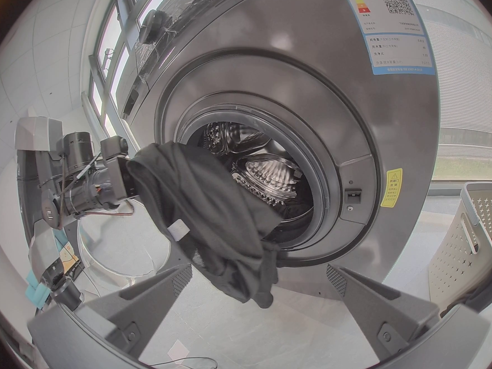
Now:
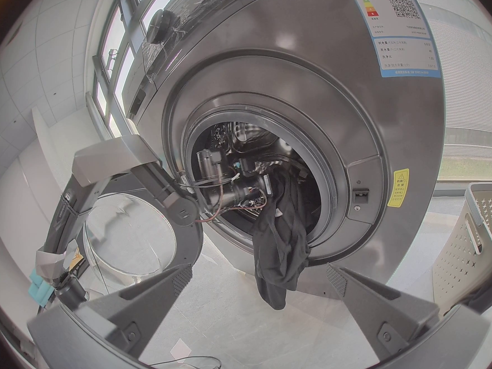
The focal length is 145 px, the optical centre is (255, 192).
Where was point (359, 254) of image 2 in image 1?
[353, 254]
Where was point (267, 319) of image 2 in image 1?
[263, 319]
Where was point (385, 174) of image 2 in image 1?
[378, 173]
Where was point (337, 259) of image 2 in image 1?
[332, 259]
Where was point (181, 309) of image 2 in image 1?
[177, 310]
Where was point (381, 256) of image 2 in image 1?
[376, 255]
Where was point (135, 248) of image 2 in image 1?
[129, 249]
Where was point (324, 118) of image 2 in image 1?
[315, 117]
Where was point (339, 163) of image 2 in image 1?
[330, 163]
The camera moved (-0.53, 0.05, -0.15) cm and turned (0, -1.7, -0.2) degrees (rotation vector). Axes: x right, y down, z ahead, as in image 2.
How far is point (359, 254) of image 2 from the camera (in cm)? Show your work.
Match in image 1: (353, 254)
Lens distortion: too large to triangulate
Depth by eye ≈ 22.0 cm
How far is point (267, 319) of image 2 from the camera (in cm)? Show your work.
Match in image 1: (263, 319)
Lens distortion: too large to triangulate
Depth by eye ≈ 43.0 cm
